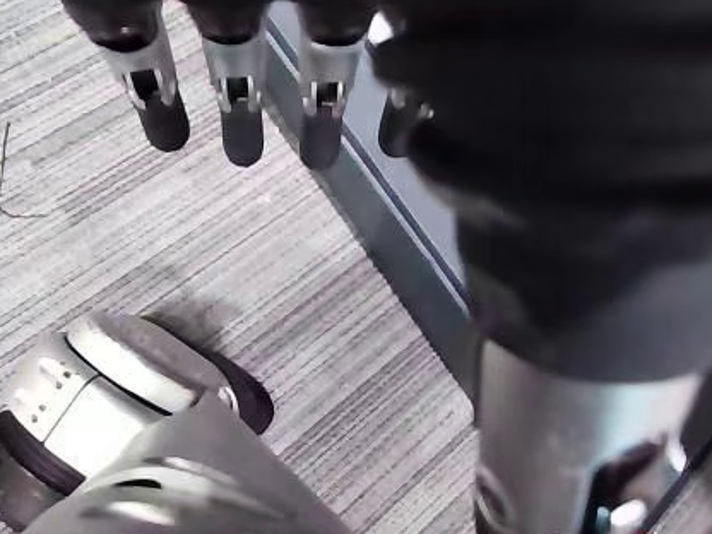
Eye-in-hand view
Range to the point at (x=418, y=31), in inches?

2.6 inches

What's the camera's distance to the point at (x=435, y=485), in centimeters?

60.0 centimeters

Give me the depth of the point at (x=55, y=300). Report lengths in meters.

0.510 meters

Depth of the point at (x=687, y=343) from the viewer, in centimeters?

8.1 centimeters

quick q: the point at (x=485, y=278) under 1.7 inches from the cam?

no

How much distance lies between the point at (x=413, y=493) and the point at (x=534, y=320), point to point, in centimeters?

56.6 centimeters

